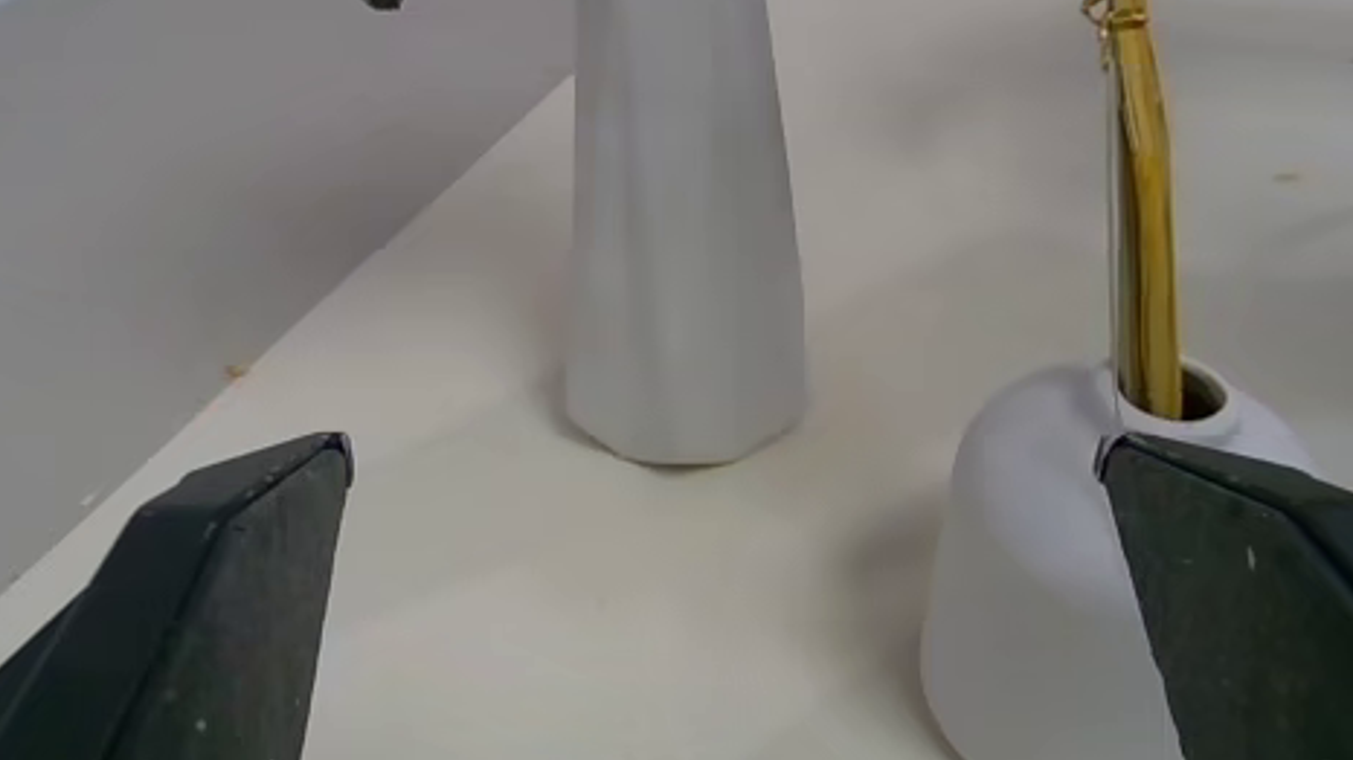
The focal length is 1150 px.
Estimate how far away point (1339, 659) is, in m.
0.070
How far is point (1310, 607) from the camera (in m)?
0.073
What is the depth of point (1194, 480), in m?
0.089
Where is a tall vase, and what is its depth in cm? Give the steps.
Position in the image: (686, 329)
Edges: (576, 200), (791, 200)
Size in pixels = 791 - 576 = 215 px
Real size ≈ 6.0 cm
Depth = focal length · real size / size in pixels = 1150 · 6.0 / 215 = 32.1 cm
